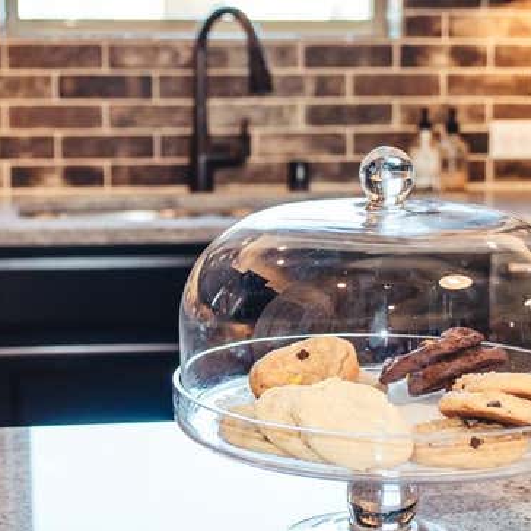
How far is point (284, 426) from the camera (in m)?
1.009
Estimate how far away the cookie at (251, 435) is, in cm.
101.5
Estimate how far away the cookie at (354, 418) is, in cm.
97.9
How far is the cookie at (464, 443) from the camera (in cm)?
96.2
